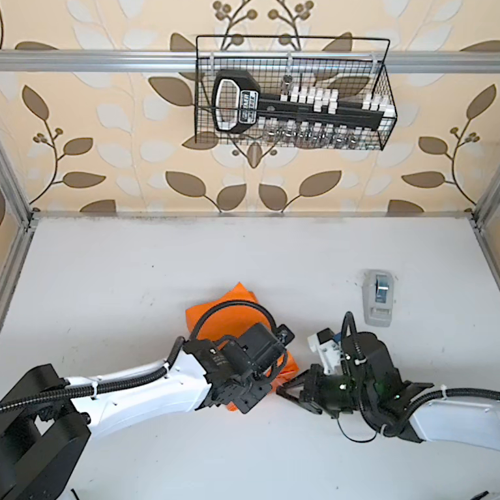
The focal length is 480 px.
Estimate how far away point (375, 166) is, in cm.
114.5
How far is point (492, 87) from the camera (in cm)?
98.9
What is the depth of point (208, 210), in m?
1.26
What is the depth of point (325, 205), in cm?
123.6
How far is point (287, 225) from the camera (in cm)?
123.1
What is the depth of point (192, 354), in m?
0.61
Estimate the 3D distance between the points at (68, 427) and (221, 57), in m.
0.74
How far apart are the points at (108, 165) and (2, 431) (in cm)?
78.8
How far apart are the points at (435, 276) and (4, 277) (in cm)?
102.3
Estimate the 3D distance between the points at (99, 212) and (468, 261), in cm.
92.3
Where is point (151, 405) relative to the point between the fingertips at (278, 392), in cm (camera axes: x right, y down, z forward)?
-18.1, -7.9, -35.0
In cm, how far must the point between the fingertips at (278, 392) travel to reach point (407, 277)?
44.1
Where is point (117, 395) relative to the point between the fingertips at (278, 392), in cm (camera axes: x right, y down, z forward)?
-21.3, -9.8, -37.8
